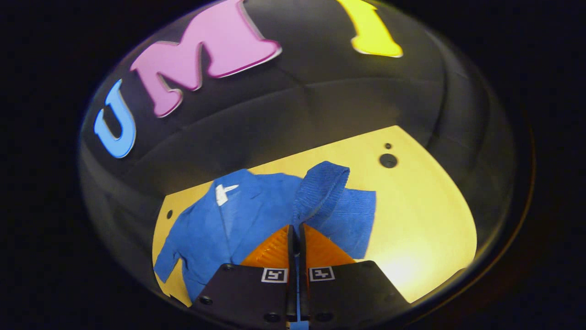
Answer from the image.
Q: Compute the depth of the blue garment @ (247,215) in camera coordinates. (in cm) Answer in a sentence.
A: The depth is 31.9 cm.
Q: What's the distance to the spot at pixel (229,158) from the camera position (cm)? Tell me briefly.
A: 42.5 cm.
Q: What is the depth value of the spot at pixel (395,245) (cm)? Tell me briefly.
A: 17.8 cm, roughly.
